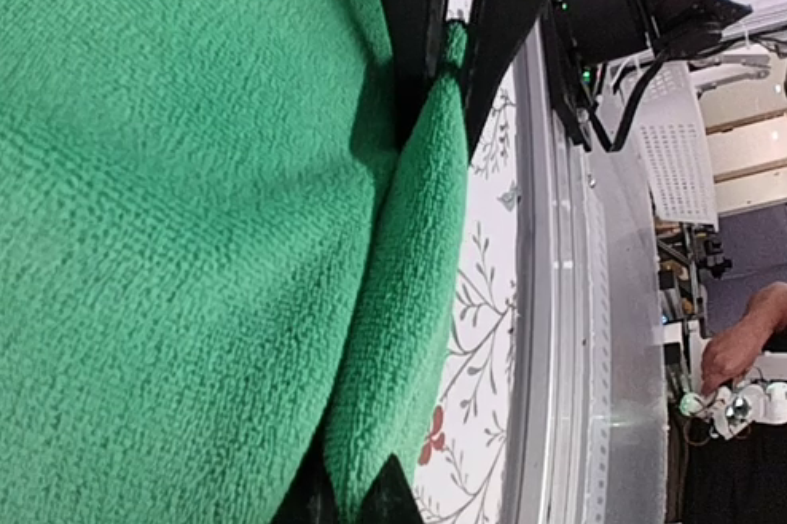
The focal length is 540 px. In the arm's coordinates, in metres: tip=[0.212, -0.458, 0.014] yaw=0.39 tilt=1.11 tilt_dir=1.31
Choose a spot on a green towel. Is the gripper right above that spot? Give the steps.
Green towel: pixel (144, 239)
Where the gripper would land: (347, 475)
Offset right in the image: about -0.047 m
Offset up in the image: about 0.036 m
Image right, in the arm's axes = (cos(yaw), sin(yaw)) = (cos(0.39), sin(0.39)) = (0.925, 0.380)
Image up, in the arm's axes = (-sin(yaw), cos(yaw)) = (-0.380, 0.925)
Move = offset right * image right + offset up * image up = -0.047 * (0.925, 0.380) + 0.036 * (-0.380, 0.925) = (-0.057, 0.015) m
Goal = tip + move = (0.212, -0.458) + (-0.057, 0.015) = (0.155, -0.443) m
Length of the move = sqrt((-0.057)^2 + 0.015^2) = 0.059 m
Lined up (within 0.02 m)? 0.059 >= 0.02, so no
